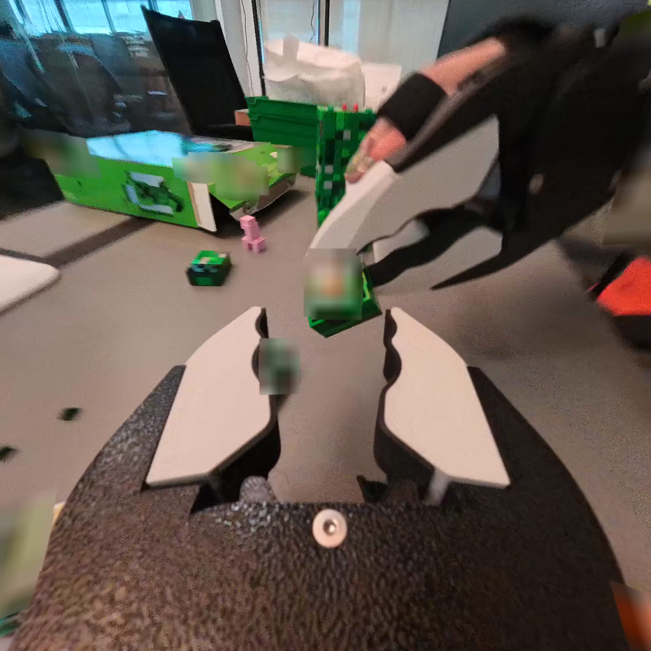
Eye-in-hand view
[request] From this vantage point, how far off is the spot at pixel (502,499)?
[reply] 57 mm
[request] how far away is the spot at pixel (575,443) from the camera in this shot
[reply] 179 mm
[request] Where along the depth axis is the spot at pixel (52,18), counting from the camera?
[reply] 3523 mm
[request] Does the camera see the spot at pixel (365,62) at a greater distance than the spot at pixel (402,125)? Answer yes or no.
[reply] yes
